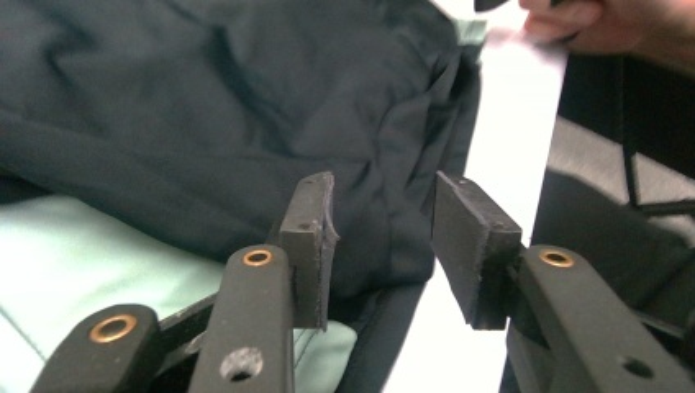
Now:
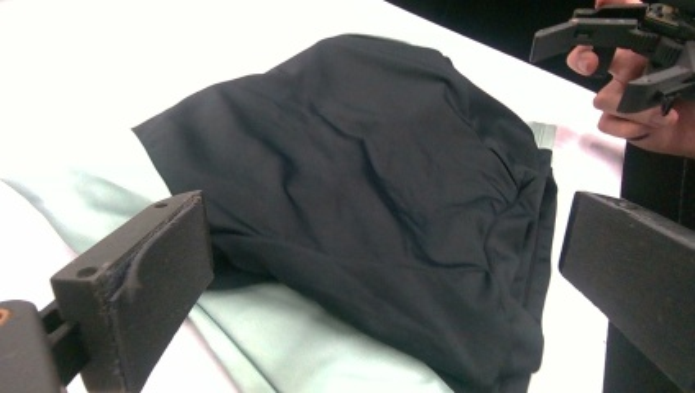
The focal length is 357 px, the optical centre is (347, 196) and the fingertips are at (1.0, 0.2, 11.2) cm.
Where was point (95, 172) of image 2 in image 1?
out of view
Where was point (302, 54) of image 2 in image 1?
out of view
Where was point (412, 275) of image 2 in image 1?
[254, 167]
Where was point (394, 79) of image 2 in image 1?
out of view
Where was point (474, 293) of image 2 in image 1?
[344, 187]
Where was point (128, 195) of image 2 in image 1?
out of view
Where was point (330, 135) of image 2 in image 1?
[171, 17]
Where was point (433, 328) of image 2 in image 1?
[267, 227]
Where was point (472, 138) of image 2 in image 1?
[378, 25]
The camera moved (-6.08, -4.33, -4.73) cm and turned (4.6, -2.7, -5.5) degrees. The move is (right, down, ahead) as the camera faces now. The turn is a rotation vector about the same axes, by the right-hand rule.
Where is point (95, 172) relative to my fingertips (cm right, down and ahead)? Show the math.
Same point in image 1: out of view, so can't triangulate
Depth by eye: about 17.3 cm
Right of the camera = (x - centre x) * depth / focal length = (95 - 347) * 17.3 / 357 = -12.2 cm
Down from the camera = (y - centre y) * depth / focal length = (172 - 196) * 17.3 / 357 = -1.2 cm
From the fingertips = (right, down, depth) - fingertips = (-12.2, -1.2, 17.3) - (1.0, 0.2, 11.2) = (-13.2, -1.4, 6.1) cm
Between the fingers? no
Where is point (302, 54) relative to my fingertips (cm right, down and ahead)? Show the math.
Same point in image 1: out of view, so can't triangulate
Depth by eye: about 29.8 cm
Right of the camera = (x - centre x) * depth / focal length = (302 - 347) * 29.8 / 357 = -3.8 cm
Down from the camera = (y - centre y) * depth / focal length = (54 - 196) * 29.8 / 357 = -11.9 cm
From the fingertips = (right, down, depth) - fingertips = (-3.8, -11.9, 29.8) - (1.0, 0.2, 11.2) = (-4.8, -12.1, 18.6) cm
Between the fingers? no
